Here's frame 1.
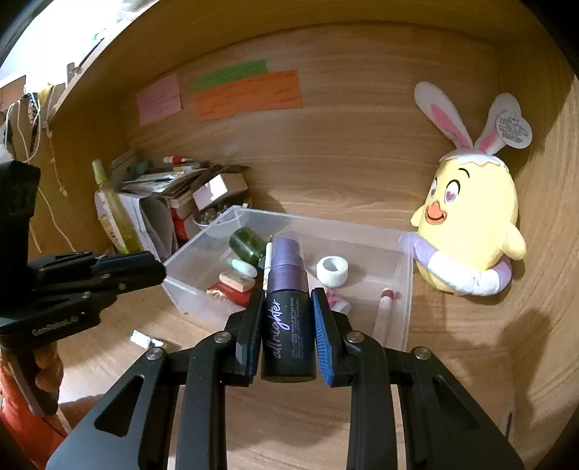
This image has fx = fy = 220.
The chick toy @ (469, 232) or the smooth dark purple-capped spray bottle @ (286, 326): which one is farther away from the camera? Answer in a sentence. Of the chick toy @ (469, 232) and the smooth dark purple-capped spray bottle @ (286, 326), the one farther from the camera is the chick toy.
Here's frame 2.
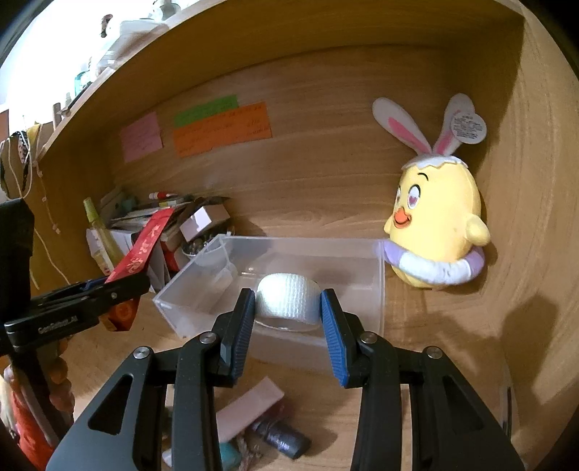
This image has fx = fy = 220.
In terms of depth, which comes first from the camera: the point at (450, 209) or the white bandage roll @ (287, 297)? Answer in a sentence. Looking at the point at (450, 209) and the white bandage roll @ (287, 297), what sits nearer the lens is the white bandage roll @ (287, 297).
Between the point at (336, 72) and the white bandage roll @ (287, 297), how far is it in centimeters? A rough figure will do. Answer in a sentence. Going straight from the white bandage roll @ (287, 297) to the point at (336, 72) covers 34 cm.
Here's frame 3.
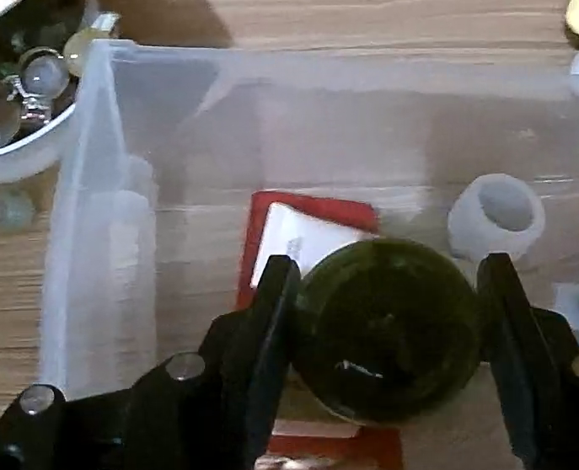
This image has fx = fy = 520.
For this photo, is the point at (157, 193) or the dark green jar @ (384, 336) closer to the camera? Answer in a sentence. Of the two, the point at (157, 193) and the dark green jar @ (384, 336), the one nearest the camera is the dark green jar @ (384, 336).
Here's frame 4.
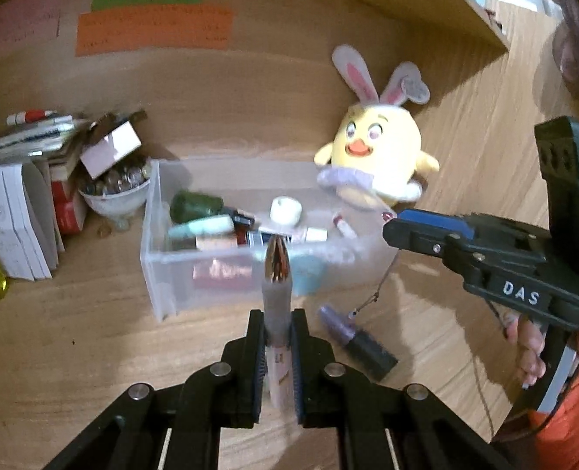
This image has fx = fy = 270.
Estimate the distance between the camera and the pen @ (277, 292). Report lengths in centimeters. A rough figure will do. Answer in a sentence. The camera sees the pen @ (277, 292) at a depth of 9 cm.
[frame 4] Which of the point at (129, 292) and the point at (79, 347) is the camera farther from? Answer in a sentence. Comparing the point at (129, 292) with the point at (79, 347), the object at greater depth is the point at (129, 292).
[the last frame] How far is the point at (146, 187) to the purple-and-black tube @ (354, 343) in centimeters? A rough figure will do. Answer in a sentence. Between the point at (146, 187) and the purple-and-black tube @ (354, 343), the distance is 28 cm.
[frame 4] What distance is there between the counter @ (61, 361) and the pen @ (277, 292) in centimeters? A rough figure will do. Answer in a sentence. The counter @ (61, 361) and the pen @ (277, 292) are 21 cm apart.
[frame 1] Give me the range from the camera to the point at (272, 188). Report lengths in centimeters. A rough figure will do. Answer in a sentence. Along the camera's viewing axis, the point at (272, 188) is 40 cm out.
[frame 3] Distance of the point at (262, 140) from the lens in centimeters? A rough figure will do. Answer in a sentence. Relative to the camera, the point at (262, 140) sits at a depth of 20 cm.
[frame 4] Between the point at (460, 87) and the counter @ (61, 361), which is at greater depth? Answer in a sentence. Between the point at (460, 87) and the counter @ (61, 361), the object deeper in the scene is the point at (460, 87).
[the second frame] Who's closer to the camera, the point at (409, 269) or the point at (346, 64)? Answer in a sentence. Looking at the point at (409, 269) and the point at (346, 64), the camera sits closer to the point at (409, 269).
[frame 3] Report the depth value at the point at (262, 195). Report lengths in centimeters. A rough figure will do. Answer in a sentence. The camera's distance to the point at (262, 195) comes out to 22 cm.
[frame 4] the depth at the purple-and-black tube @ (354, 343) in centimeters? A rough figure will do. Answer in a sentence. Along the camera's viewing axis, the purple-and-black tube @ (354, 343) is 21 cm out.
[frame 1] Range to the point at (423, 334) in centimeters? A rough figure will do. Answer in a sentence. Along the camera's viewing axis, the point at (423, 334) is 20 cm out.
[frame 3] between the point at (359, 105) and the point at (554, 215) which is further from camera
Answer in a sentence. Of the point at (359, 105) and the point at (554, 215), the more remote from the camera is the point at (554, 215).
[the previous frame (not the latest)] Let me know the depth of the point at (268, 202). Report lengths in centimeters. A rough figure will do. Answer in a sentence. From the lens, the point at (268, 202) is about 22 cm away.
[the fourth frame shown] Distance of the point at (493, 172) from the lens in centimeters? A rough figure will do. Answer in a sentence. Seen from the camera, the point at (493, 172) lies at a depth of 31 cm.
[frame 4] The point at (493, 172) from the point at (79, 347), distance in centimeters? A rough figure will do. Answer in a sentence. As the crow flies, the point at (493, 172) to the point at (79, 347) is 54 cm.
